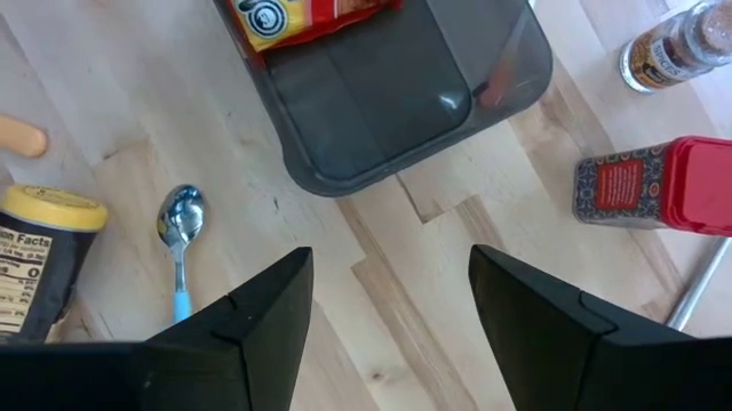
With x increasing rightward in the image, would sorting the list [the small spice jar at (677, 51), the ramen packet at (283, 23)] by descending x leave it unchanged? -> yes
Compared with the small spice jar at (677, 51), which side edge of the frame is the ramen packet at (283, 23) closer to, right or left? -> left
